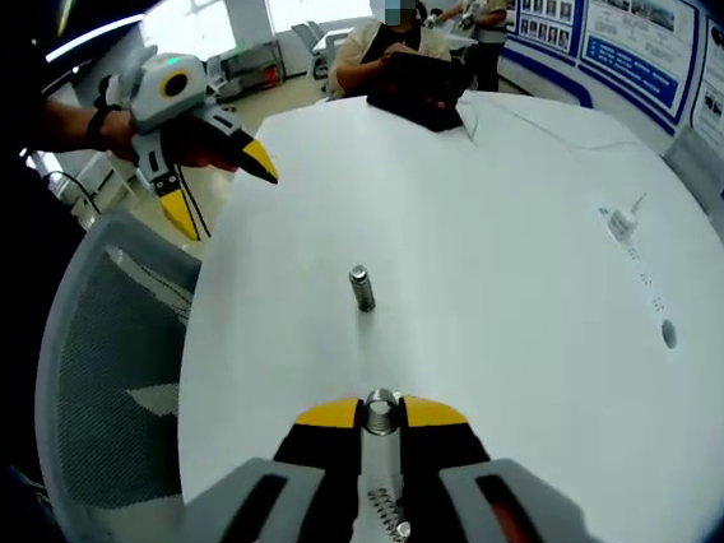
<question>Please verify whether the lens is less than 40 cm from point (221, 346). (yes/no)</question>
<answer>yes</answer>
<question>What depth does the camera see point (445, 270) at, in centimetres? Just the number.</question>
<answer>26.2</answer>
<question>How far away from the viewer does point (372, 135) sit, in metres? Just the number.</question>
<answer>0.434</answer>
